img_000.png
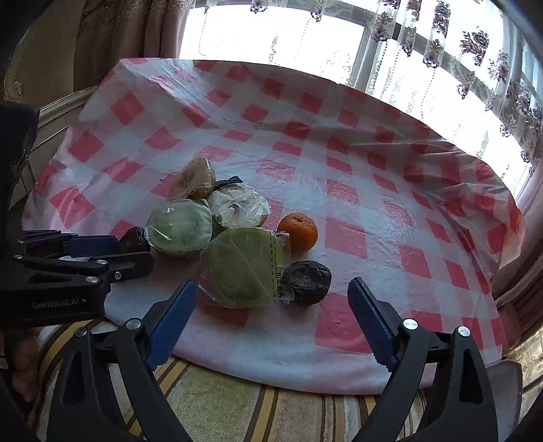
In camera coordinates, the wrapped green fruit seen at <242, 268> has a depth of 14.5 centimeters.
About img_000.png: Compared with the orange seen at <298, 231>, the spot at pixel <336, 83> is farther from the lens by 27.6 centimeters.
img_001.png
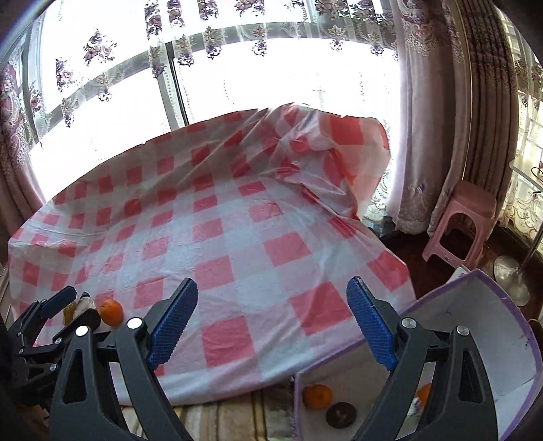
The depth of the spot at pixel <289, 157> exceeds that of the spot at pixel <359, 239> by 14.4 centimeters.
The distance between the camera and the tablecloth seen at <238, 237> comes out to 34.2 centimeters.
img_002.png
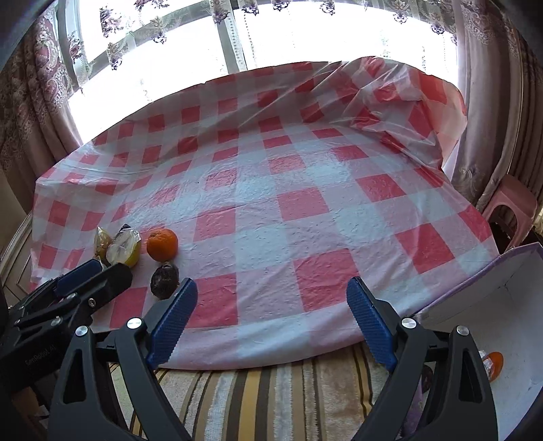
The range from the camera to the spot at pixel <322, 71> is 44.4 centimeters.
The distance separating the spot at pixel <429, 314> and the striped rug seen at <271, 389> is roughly 13.7 centimeters.
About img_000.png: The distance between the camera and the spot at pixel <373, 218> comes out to 28.9 centimeters.
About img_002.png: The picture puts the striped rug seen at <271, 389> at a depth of 11.8 centimeters.
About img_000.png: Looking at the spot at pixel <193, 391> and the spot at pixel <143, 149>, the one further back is the spot at pixel <143, 149>.
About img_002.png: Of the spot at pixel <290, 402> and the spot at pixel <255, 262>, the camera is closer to the spot at pixel <290, 402>.
